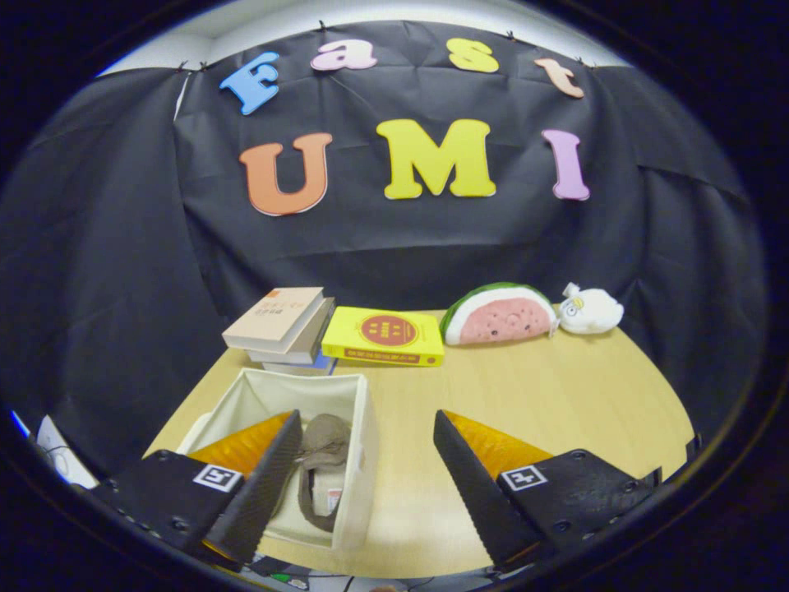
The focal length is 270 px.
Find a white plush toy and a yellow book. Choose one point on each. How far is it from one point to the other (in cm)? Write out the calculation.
White plush toy: at (589, 311), depth ≈ 52.3 cm
Yellow book: at (383, 335), depth ≈ 57.8 cm
Offset across the image ≈ 54.3 cm
Depth offset = 57.8 - 52.3 = 5.5 cm
Distance = sqrt(offset across the image^2 + depth offset^2) = sqrt(54.3^2 + 5.5^2) = 54.6 cm
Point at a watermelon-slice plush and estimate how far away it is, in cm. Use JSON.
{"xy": [498, 316], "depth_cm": 55.8}
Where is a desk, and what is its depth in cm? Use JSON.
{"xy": [542, 386], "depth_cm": 43.2}
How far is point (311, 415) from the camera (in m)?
0.350
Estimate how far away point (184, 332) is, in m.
0.840
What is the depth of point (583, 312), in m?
0.534
